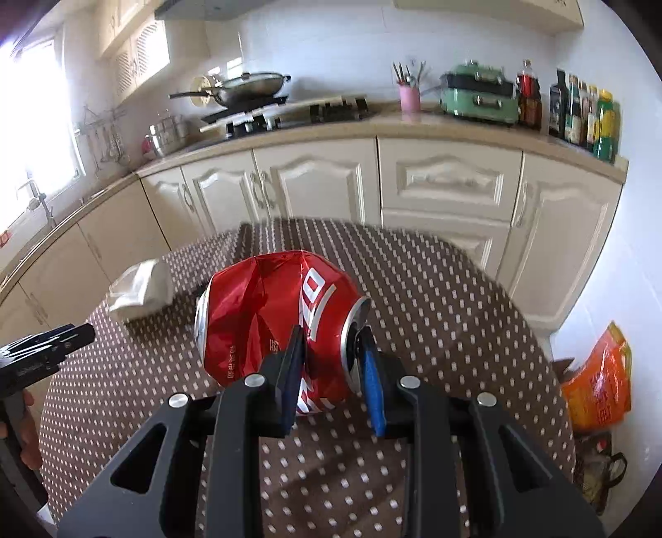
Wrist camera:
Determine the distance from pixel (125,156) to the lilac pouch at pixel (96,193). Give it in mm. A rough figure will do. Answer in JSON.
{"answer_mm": null}
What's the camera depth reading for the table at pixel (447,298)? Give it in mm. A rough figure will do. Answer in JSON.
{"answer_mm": 210}
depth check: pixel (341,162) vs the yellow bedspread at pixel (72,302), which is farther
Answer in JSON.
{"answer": null}
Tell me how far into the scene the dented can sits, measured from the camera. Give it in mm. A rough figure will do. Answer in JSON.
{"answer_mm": 130}
